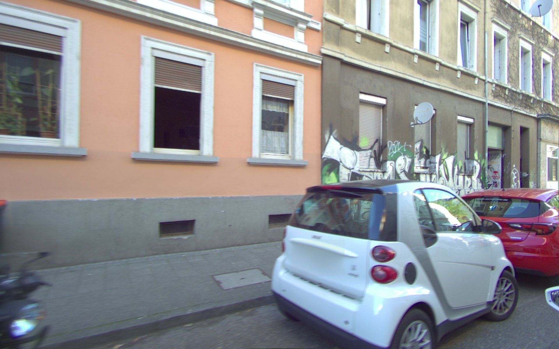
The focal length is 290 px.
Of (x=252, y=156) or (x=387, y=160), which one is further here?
(x=387, y=160)

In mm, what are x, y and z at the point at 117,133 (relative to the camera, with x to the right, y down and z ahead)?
(-2815, -719, 4918)

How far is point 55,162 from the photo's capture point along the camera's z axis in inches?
177

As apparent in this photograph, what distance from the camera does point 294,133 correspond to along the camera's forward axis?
6788 mm

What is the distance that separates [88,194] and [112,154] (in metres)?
0.73

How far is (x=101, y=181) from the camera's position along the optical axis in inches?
189

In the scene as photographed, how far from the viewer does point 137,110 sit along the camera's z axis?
5.08m

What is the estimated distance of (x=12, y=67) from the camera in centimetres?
448

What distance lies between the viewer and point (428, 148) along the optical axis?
9.86m

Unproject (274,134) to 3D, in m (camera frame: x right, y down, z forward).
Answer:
(-0.18, -0.95, 6.78)

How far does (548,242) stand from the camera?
13.1 ft

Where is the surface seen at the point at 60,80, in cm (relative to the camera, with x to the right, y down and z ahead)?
(-349, -146, 452)

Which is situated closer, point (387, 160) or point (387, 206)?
point (387, 206)

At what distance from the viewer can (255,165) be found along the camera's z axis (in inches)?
248

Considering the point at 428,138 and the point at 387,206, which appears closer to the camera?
the point at 387,206

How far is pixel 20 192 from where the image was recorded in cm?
427

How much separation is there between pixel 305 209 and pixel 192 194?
3199 millimetres

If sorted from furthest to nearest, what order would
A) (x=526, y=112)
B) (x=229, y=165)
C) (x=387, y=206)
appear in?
1. (x=526, y=112)
2. (x=229, y=165)
3. (x=387, y=206)

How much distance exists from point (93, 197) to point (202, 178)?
6.00 ft

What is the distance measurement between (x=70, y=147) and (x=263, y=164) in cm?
346

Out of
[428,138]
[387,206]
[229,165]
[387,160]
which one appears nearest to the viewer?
[387,206]

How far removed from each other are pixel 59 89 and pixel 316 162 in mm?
5189

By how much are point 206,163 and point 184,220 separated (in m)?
1.15
